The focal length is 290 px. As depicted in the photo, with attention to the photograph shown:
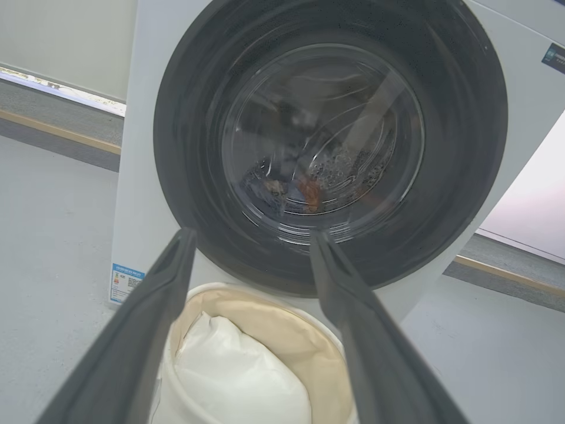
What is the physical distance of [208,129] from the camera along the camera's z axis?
419mm

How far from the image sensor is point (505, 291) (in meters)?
1.337

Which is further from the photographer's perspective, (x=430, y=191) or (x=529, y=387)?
(x=529, y=387)

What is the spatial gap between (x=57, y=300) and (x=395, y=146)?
29.47 inches

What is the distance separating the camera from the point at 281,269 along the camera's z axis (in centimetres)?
49.4

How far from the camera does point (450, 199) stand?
43.4 cm

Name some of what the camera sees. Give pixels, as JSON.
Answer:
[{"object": "clothes", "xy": [297, 191]}]

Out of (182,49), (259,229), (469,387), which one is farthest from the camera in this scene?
(469,387)

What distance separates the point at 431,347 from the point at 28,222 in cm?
121.5

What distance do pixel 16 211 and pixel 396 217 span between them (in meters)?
1.003

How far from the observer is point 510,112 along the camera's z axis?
0.400 meters

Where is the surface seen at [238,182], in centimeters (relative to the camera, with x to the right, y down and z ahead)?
(-7.5, -4.9, 48.7)

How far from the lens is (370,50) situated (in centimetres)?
37.9

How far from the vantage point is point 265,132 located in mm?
456

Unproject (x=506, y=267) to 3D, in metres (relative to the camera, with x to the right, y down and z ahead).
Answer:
(0.984, 0.243, 1.331)

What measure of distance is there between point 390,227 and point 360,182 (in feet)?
0.287

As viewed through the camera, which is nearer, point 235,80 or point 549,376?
point 235,80

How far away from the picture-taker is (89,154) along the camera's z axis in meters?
1.116
